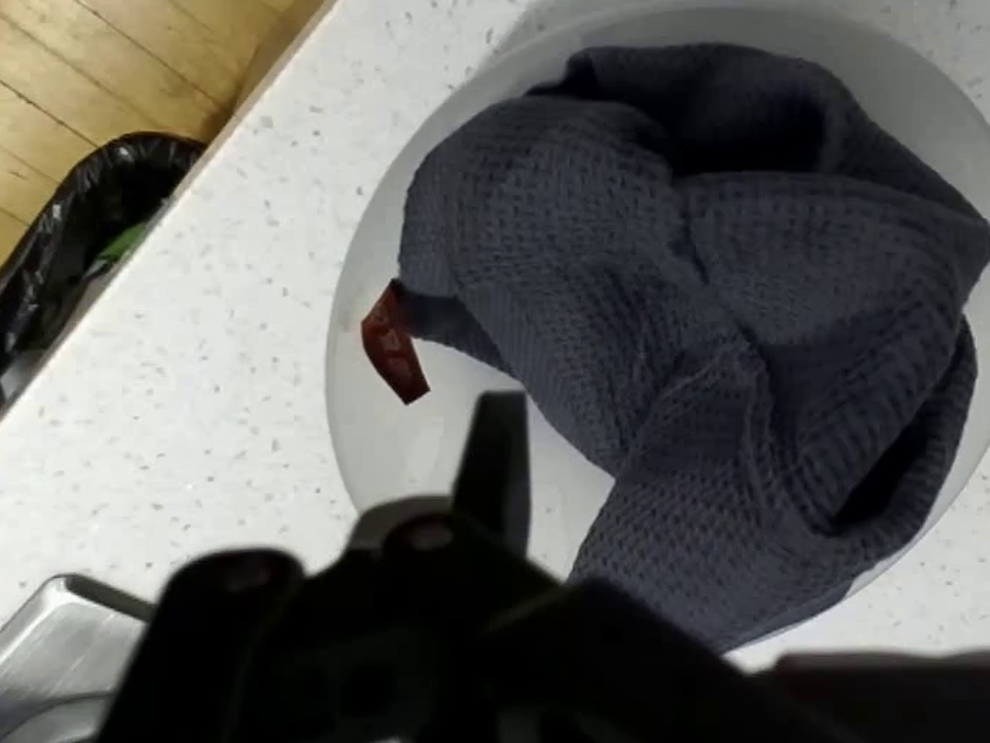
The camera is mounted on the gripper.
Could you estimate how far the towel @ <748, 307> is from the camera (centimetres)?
29.0 centimetres
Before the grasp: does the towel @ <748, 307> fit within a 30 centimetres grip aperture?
yes
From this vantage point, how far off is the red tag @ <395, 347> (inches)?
11.6 inches
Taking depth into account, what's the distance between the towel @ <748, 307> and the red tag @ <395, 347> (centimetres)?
9.9 centimetres
